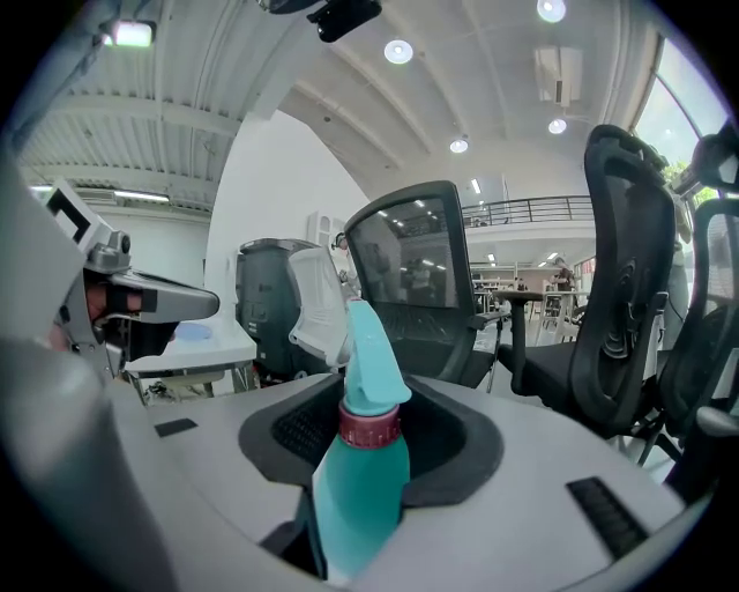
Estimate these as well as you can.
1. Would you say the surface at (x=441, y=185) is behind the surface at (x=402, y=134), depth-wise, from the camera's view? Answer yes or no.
no
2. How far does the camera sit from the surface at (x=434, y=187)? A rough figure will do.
0.36 meters
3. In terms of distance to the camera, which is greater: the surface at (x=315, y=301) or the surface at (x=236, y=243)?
the surface at (x=236, y=243)
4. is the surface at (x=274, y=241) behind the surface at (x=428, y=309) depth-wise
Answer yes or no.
yes
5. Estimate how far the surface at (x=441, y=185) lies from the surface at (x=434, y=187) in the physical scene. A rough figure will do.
0.02 meters
